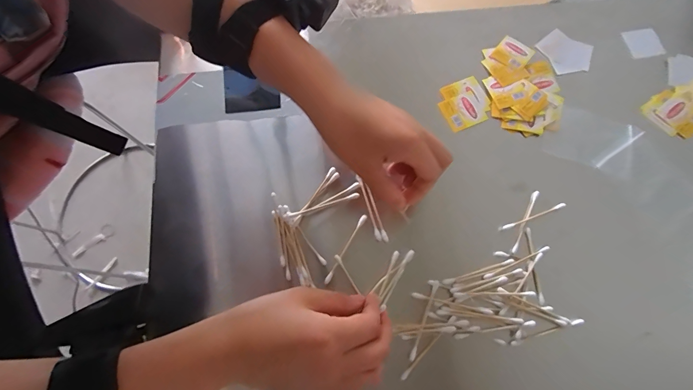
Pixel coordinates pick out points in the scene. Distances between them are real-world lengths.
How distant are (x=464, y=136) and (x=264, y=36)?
0.26 metres

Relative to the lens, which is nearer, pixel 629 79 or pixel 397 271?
pixel 397 271

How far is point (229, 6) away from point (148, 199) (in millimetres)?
760

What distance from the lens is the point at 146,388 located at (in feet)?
0.67

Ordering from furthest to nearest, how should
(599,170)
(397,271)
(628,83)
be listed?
(628,83) > (599,170) > (397,271)

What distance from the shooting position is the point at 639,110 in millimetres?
382

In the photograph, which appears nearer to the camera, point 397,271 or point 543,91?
point 397,271

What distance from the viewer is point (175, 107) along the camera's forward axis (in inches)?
14.46

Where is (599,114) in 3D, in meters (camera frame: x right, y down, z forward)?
(0.287, -0.091, 0.376)

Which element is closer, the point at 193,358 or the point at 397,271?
the point at 193,358

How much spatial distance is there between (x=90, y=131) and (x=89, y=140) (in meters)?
0.01

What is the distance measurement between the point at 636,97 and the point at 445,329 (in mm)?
351

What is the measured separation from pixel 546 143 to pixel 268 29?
0.30 meters

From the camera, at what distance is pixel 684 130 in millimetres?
372

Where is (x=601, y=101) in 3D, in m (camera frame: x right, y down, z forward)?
(0.292, -0.107, 0.381)

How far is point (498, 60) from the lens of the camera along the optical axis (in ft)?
1.28

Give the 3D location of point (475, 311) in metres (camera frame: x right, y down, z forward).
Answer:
(0.118, 0.106, 0.303)

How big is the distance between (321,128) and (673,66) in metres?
0.43

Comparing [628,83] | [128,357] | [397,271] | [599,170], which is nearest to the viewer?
[128,357]

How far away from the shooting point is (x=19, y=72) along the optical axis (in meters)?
0.32

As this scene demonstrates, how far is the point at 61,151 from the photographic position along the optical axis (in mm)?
390

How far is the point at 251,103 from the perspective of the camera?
36.8 centimetres

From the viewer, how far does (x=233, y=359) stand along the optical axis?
0.741 feet
